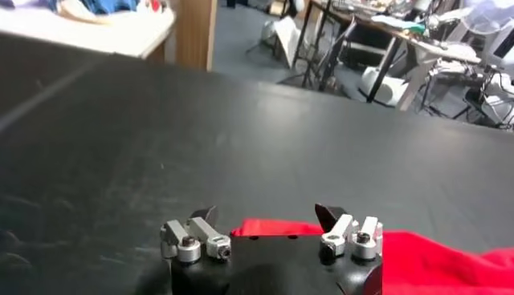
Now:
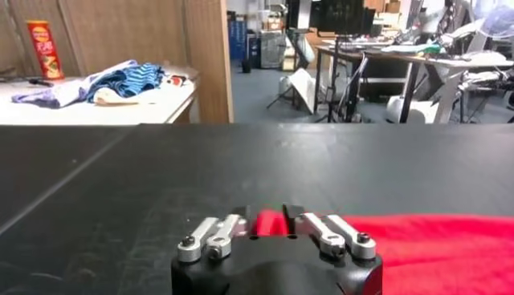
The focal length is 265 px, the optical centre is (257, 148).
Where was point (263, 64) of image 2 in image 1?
[250, 1]
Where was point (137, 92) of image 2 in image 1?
[110, 11]
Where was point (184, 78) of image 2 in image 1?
[164, 4]
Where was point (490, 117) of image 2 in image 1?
[447, 105]
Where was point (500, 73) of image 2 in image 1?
[467, 67]
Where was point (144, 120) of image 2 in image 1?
[118, 48]
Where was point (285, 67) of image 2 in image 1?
[272, 11]
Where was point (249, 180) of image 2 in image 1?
[223, 136]
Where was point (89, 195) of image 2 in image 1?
[59, 126]
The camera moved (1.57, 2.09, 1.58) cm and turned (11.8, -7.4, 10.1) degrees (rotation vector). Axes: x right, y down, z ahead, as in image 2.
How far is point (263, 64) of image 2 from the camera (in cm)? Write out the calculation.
Match in image 1: (250, 1)
Lens distortion: small
Without the rotation = (250, 1) rotated by (-11.8, 7.4, -10.1) degrees = (264, 66)
Disparity in y = 66 - 64 = 2 px, too small to triangulate
Estimated depth ≈ 601.1 cm
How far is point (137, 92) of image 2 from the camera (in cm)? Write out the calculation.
Match in image 1: (110, 11)
Lens distortion: small
Without the rotation = (110, 11) rotated by (-11.8, 7.4, -10.1) degrees = (146, 101)
Disparity in x = 146 - 137 = 9 px, too small to triangulate
Estimated depth ≈ 71.2 cm
